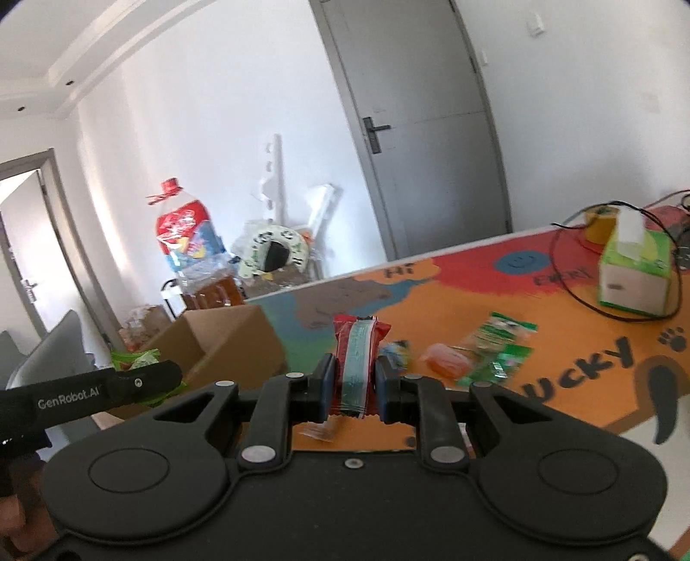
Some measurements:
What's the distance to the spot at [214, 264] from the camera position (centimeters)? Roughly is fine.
55 cm.
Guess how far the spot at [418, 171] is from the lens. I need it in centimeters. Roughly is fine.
I'd estimate 187 cm.
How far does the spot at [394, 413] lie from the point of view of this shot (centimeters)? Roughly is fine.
Approximately 9 cm.
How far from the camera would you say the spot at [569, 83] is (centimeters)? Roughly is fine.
That's 79 cm.
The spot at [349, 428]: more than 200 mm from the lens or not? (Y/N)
Y
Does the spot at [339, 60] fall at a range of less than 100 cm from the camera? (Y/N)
N
